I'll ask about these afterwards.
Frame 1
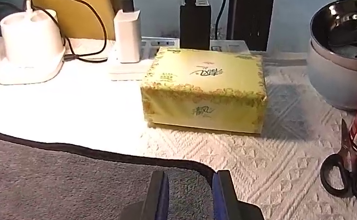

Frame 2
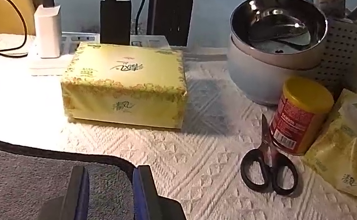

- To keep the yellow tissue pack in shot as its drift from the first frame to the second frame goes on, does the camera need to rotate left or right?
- left
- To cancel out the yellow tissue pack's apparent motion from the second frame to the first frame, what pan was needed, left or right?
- right
